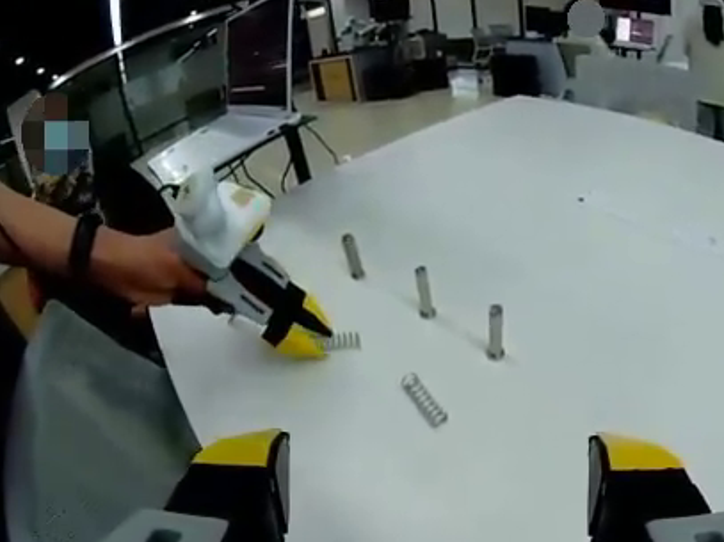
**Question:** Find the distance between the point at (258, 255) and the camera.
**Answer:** 36.3 cm

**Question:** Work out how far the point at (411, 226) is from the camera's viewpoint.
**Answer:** 52.4 cm

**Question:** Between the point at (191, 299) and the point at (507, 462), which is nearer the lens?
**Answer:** the point at (507, 462)

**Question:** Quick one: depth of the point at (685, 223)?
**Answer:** 38.9 cm

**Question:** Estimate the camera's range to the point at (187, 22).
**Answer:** 461.6 cm

